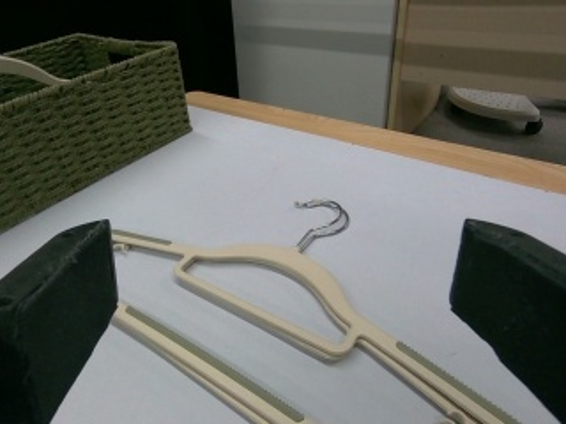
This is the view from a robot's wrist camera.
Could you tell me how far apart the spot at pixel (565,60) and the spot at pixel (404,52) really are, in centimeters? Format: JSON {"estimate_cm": 47.0}
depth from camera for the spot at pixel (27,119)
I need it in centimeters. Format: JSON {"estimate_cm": 36.5}
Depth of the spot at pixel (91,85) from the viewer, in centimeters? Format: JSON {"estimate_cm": 40.8}
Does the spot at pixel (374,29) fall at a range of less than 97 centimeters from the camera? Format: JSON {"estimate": false}
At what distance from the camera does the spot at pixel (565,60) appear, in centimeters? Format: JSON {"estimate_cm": 118.7}
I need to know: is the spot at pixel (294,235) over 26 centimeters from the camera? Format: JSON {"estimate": true}
